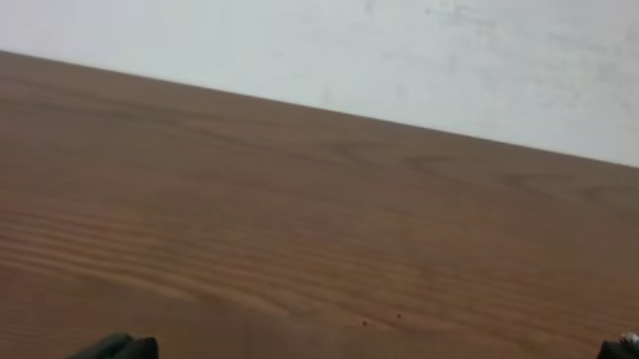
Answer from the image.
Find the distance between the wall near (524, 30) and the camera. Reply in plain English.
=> I'd say 535 mm.
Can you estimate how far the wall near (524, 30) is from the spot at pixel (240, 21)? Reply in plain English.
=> Approximately 333 mm.
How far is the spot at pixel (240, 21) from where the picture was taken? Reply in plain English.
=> Depth: 583 mm.
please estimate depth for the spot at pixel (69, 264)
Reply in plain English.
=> 342 mm.
